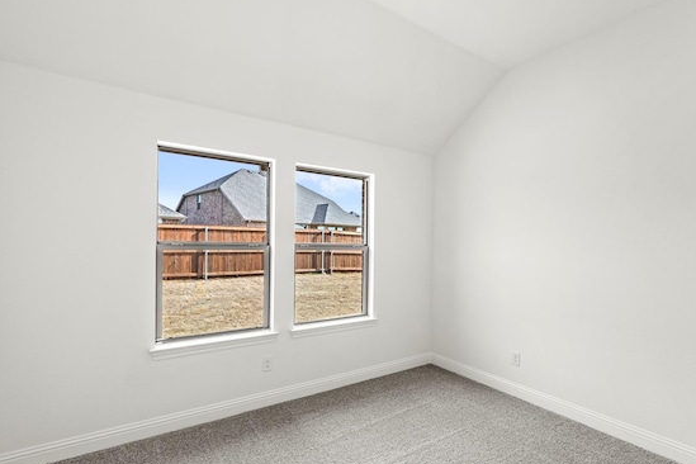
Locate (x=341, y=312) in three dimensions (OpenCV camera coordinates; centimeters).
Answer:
(-6, 76, 366)

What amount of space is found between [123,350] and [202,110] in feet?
5.49

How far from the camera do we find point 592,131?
2749 millimetres

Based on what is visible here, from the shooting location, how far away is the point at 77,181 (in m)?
2.39

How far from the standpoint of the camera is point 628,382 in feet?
8.26

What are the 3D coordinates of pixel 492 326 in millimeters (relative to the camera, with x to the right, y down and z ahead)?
(1299, 849, 3446)

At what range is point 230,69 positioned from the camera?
2.64m

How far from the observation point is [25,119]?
2248mm

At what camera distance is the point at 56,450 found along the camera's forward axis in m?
2.31

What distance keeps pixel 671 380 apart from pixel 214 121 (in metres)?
3.45

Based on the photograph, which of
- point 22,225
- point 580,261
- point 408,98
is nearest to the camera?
point 22,225

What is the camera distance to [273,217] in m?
3.16

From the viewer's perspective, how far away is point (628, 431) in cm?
249

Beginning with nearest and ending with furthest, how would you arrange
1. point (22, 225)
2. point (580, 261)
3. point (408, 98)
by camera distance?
1. point (22, 225)
2. point (580, 261)
3. point (408, 98)

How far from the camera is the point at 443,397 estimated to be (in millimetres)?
3199

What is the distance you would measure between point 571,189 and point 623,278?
73 cm

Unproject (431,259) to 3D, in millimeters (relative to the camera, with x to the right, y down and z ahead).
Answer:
(891, 291, 4100)

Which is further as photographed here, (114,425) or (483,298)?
(483,298)

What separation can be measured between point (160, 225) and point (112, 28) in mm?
1205

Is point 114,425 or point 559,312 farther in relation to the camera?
point 559,312

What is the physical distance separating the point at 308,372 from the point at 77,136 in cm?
233

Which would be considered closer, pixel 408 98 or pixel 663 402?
pixel 663 402

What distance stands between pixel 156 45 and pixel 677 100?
10.4 ft
